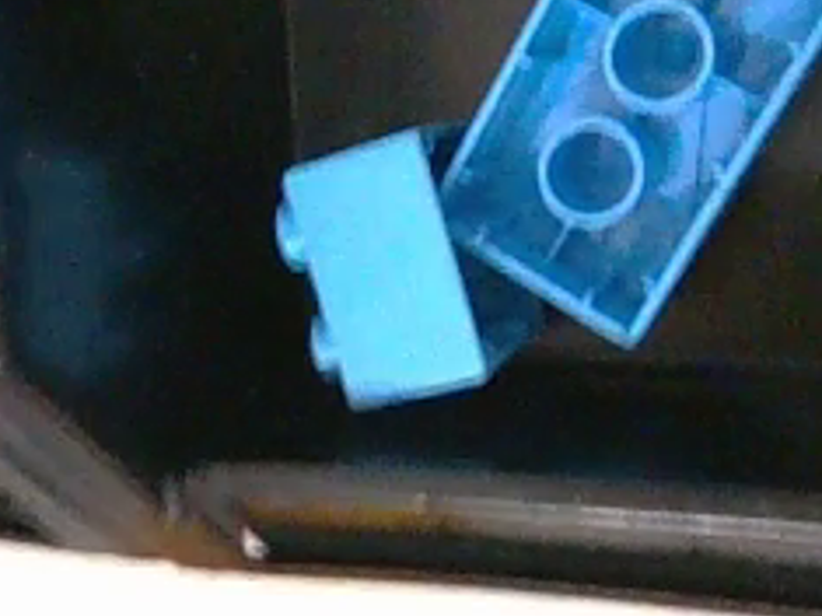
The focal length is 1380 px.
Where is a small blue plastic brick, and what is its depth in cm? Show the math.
Location: (417, 320)
Opposite edges: (364, 144), (446, 390)
Size in the image = √((446 − 364)² + (390 − 144)²) = 259 px
Actual size ≈ 3.2 cm
Depth = focal length × actual size / size in the image = 1380 × 3.2 / 259 = 17.1 cm
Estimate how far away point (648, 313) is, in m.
0.17
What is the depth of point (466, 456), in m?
0.17
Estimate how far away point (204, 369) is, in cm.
18.7
